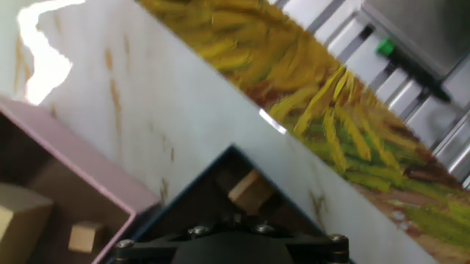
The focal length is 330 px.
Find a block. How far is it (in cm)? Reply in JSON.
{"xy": [85, 241], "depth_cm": 27.0}
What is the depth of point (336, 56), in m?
0.311
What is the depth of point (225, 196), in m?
0.297
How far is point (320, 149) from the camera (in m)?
0.302
